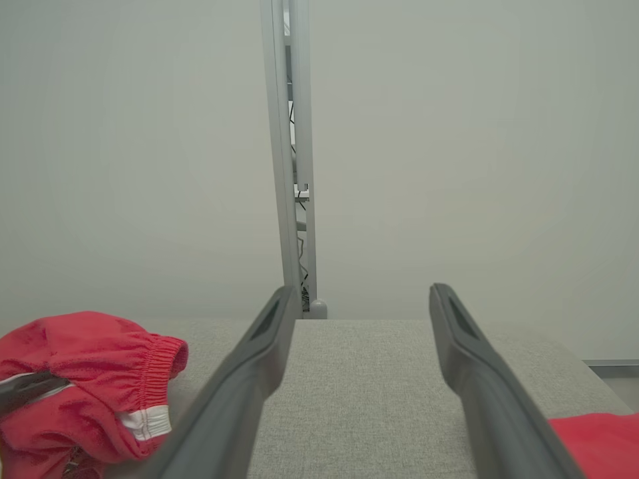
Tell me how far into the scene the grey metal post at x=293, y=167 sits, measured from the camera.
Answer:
65.9 centimeters.
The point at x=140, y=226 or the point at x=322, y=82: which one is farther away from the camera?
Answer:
The point at x=140, y=226.
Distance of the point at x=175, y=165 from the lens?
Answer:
65.4 centimeters.
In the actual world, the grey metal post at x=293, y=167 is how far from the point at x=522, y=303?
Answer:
57.6 centimeters.
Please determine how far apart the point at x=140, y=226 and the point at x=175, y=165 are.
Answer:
14.6 centimeters.
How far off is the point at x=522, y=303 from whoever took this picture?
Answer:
67.9 centimeters.
